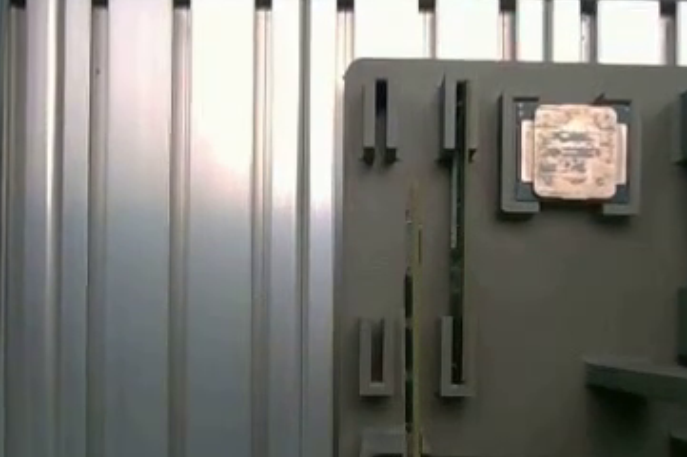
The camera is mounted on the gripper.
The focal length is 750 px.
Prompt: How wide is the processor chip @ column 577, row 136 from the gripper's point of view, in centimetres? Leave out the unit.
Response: 4.3

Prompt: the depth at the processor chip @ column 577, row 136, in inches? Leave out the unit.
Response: 13.5

